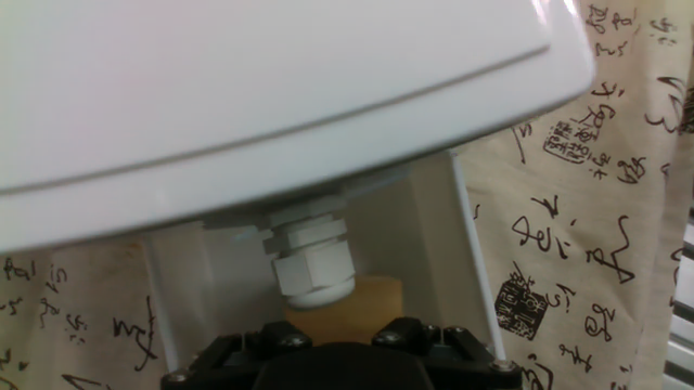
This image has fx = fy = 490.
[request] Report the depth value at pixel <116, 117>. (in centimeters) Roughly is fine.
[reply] Approx. 12 centimeters.
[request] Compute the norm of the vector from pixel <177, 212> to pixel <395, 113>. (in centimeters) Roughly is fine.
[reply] Approx. 6 centimeters.
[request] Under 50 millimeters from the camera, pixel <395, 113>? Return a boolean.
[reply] False
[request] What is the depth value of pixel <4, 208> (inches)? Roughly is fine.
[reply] Approx. 5 inches.
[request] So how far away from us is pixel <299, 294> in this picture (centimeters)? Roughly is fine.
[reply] Approx. 16 centimeters.
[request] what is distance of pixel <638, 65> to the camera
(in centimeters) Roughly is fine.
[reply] Approx. 31 centimeters.
